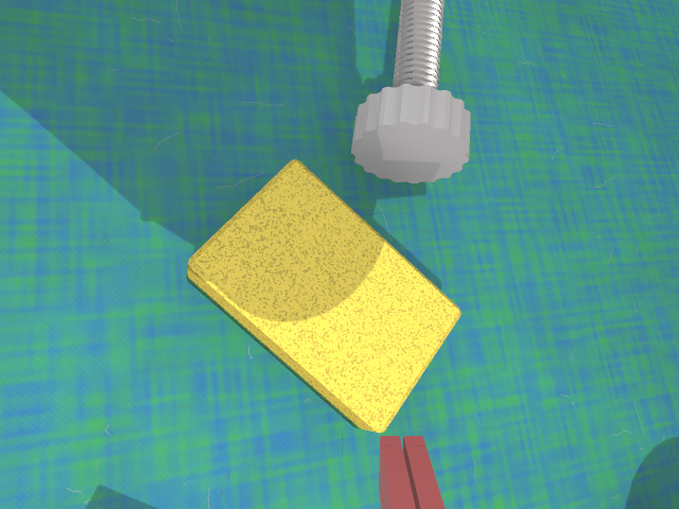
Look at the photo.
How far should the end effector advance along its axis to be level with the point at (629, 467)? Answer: 12.1 cm
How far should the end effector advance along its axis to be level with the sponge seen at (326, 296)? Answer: 8.7 cm
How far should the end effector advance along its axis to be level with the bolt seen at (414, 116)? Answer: 10.7 cm
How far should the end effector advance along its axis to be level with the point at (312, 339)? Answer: 7.8 cm
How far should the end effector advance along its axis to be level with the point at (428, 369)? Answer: 11.1 cm
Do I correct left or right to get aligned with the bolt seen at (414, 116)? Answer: Right
